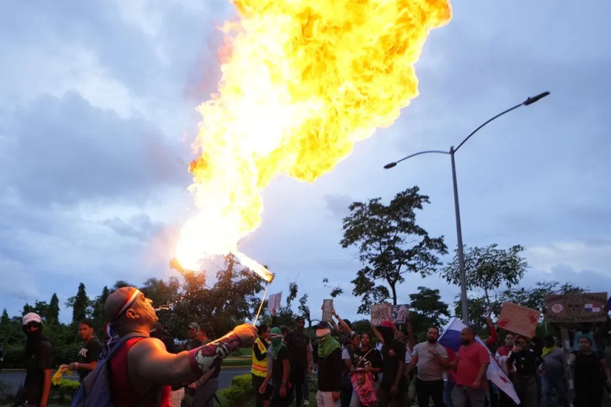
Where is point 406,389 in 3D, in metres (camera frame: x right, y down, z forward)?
(1.80, 3.32, 9.65)

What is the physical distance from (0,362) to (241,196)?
89.7 feet

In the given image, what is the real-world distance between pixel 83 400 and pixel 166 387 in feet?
1.48

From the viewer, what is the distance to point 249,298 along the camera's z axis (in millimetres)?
19580

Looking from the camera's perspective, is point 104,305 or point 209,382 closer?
point 104,305

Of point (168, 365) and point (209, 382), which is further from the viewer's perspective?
point (209, 382)

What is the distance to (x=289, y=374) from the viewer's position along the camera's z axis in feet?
32.0

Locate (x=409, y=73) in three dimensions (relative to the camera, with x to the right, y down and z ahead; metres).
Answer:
(1.83, -2.28, 9.57)

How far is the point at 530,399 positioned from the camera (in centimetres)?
1009

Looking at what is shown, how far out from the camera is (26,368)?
6263 millimetres

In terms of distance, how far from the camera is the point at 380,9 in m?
9.10

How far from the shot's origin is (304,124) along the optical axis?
27.1 ft

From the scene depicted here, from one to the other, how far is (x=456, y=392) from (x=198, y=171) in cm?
646

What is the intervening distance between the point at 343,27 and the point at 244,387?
346 inches

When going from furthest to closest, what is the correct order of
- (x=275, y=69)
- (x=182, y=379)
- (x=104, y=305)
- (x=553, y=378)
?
(x=553, y=378) > (x=275, y=69) > (x=104, y=305) > (x=182, y=379)

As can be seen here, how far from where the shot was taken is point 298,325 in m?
12.1

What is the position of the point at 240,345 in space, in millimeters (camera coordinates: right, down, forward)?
(-363, 795, 3053)

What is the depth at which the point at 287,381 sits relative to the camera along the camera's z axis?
9917 mm

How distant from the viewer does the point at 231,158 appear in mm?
7201

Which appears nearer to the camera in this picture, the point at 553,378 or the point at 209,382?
the point at 209,382

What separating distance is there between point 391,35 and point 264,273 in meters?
5.82

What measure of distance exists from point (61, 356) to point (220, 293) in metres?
13.3

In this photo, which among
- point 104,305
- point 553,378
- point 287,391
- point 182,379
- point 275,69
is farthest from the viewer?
point 553,378
